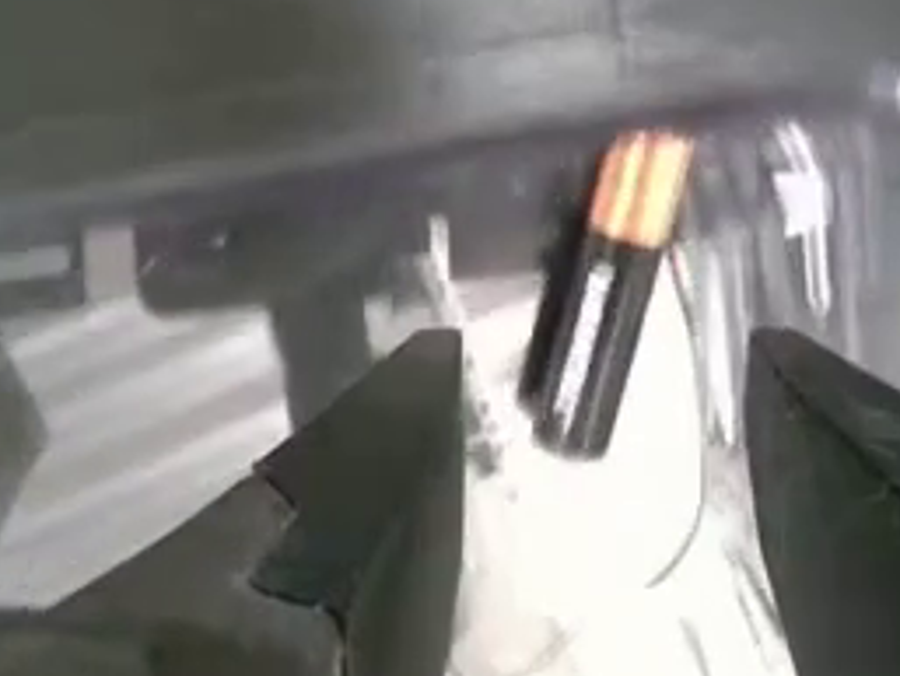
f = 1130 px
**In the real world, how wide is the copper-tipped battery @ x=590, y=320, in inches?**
0.5 inches.

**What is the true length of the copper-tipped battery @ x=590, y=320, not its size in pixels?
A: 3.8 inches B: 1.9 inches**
B

